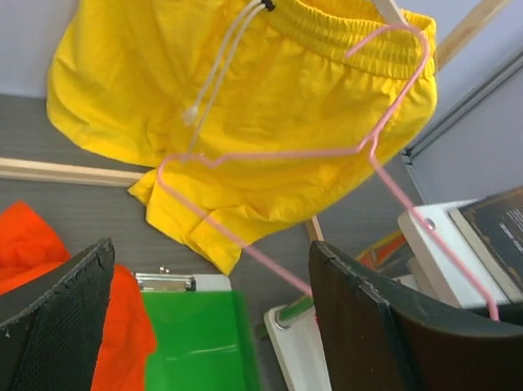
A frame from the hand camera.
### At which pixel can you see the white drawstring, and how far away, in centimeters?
(236, 40), 45.5 cm

